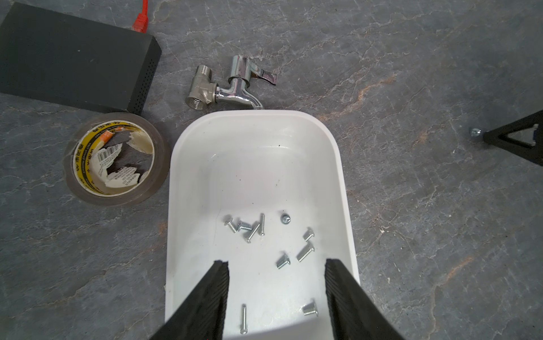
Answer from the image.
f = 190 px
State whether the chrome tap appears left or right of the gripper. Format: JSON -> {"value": "left"}
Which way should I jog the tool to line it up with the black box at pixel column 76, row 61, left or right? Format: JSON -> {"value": "left"}
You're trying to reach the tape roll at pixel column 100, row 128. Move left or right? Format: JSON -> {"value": "left"}
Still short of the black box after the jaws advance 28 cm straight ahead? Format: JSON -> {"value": false}
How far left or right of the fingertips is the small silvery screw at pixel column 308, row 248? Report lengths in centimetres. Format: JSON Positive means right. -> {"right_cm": 4.1}
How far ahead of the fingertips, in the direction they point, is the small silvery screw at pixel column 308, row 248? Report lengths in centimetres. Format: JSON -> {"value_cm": 9.8}
